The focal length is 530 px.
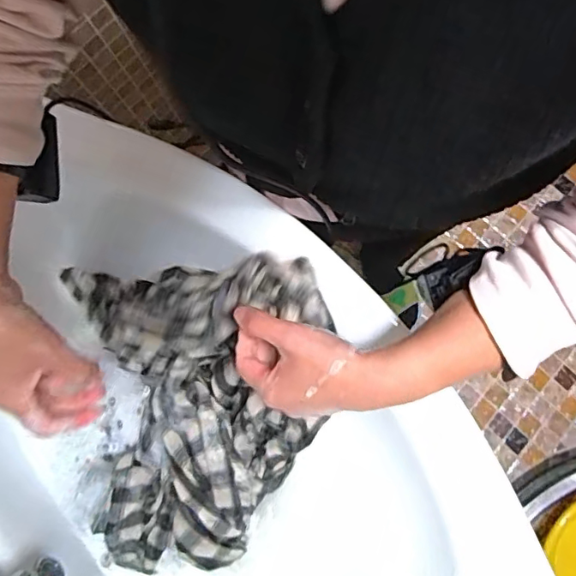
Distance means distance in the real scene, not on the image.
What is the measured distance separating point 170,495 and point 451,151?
44.7 centimetres

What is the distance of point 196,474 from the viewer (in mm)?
540

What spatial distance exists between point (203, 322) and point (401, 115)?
30.7cm

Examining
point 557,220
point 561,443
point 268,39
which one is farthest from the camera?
point 561,443

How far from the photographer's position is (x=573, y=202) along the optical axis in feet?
1.107

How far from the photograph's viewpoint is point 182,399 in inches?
21.82

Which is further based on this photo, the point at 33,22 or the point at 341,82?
the point at 33,22

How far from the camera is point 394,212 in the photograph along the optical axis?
0.394 metres

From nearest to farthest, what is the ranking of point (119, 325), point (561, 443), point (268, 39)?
point (268, 39) → point (119, 325) → point (561, 443)

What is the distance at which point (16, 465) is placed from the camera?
24.33 inches

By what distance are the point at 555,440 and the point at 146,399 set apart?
116.2cm

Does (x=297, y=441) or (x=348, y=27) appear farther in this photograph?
(x=297, y=441)

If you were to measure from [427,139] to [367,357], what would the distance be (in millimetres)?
157

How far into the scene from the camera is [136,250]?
59.9 centimetres

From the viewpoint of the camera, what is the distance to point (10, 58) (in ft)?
1.130

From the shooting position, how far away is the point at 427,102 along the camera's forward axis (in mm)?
244

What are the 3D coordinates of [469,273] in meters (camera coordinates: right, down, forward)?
(0.132, -0.011, 0.381)

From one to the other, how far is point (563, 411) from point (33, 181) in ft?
4.527

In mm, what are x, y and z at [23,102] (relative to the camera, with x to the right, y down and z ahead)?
(-181, -129, 366)

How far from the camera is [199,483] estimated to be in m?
0.540

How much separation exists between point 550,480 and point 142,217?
3.919 feet

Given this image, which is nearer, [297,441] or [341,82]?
[341,82]

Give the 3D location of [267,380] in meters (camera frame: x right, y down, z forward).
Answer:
(-0.013, 0.065, 0.408)
